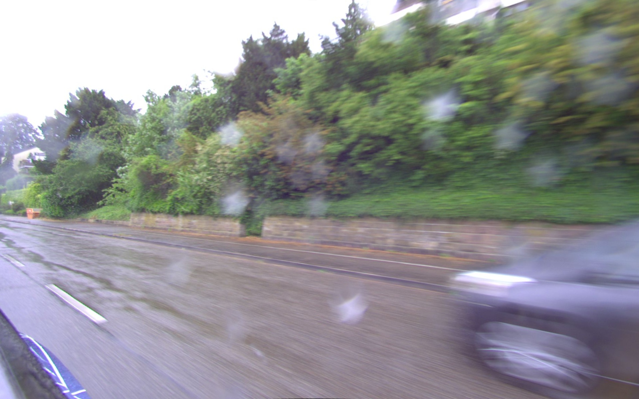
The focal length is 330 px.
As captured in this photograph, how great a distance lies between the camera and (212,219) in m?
15.7

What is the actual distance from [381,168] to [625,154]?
571 centimetres

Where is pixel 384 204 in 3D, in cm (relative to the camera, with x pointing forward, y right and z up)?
(995, 209, -17)

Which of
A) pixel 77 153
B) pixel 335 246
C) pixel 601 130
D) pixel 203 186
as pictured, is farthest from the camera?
pixel 77 153

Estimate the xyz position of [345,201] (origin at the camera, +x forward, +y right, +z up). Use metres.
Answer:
(11.13, 1.03, -0.12)

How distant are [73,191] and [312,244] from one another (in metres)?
27.9

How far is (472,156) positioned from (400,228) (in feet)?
8.74

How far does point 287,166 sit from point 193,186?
631cm

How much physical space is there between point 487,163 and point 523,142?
0.90 m

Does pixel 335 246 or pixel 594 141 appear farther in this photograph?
pixel 335 246

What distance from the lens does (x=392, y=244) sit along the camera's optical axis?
958cm

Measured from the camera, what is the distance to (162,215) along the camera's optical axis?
19.1m

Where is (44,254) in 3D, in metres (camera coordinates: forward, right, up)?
(10.38, -8.44, -1.70)

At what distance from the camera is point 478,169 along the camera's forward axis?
875 centimetres

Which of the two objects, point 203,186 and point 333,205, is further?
point 203,186

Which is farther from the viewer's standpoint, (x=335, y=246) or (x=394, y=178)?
(x=335, y=246)

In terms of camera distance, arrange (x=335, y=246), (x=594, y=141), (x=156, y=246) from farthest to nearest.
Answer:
(x=156, y=246) > (x=335, y=246) > (x=594, y=141)

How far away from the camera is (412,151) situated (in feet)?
30.1

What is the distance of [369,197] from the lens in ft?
35.1

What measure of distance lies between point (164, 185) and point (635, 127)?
1911 centimetres

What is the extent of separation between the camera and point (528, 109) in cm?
699

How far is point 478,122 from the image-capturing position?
10.2m

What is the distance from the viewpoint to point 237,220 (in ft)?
47.6
